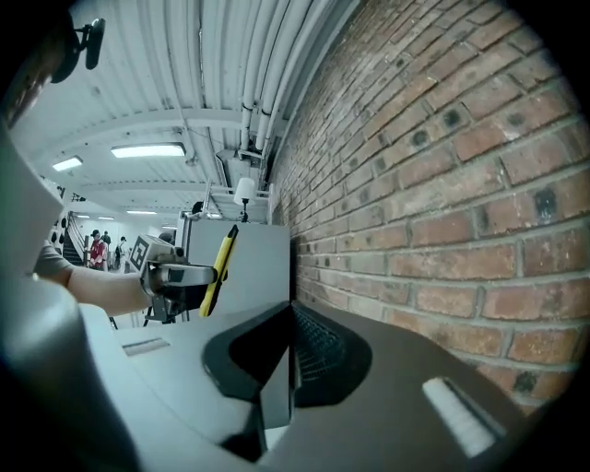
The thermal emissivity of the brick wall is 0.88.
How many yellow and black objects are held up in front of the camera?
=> There is one yellow and black object held up in front of the camera.
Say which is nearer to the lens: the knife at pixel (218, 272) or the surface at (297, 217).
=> The knife at pixel (218, 272) sits closer.
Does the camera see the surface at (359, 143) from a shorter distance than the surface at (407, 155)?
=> No.
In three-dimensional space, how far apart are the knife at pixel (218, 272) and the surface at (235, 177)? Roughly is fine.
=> Straight line: 232 centimetres.
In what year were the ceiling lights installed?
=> The photo does not show when the ceiling lights were installed, so this cannot be determined.
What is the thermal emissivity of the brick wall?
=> The thermal emissivity of the brick wall is 0.88.
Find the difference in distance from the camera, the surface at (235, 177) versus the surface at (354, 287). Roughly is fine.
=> About 174 centimetres further away.
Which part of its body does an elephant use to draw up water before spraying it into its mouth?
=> An elephant uses its trunk to draw up water.
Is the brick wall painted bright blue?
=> No, it is not.
